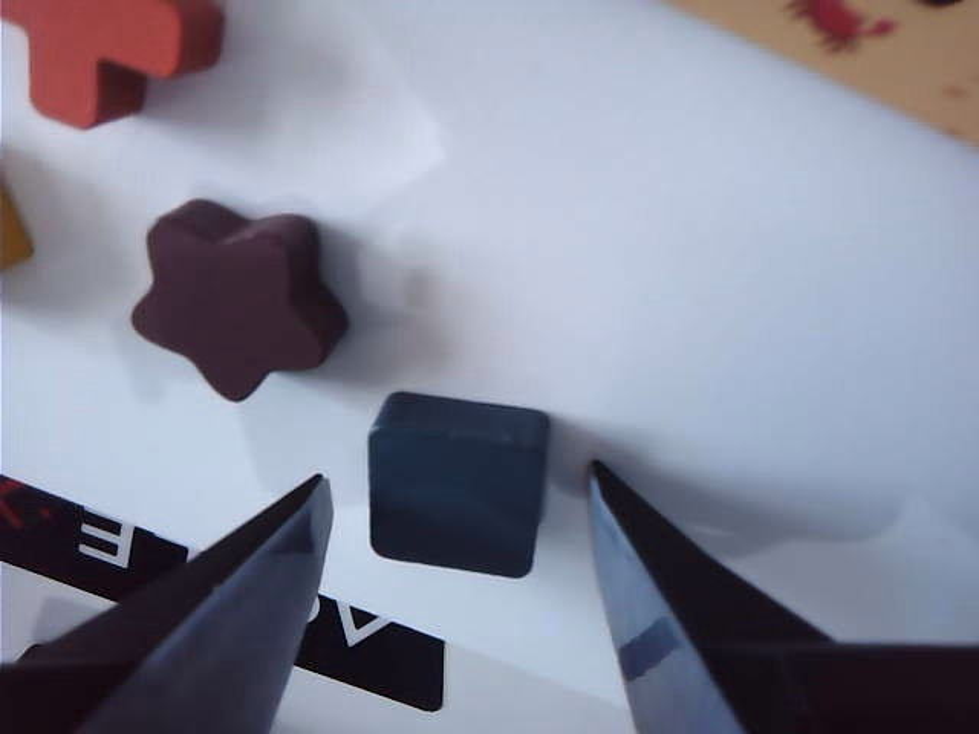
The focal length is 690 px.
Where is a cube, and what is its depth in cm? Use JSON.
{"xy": [456, 465], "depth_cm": 11.8}
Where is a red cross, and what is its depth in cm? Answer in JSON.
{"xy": [97, 49], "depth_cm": 9.4}
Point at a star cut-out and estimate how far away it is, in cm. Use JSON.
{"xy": [236, 302], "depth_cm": 10.8}
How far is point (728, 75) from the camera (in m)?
0.093
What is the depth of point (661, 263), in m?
0.108
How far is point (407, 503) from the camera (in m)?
0.122
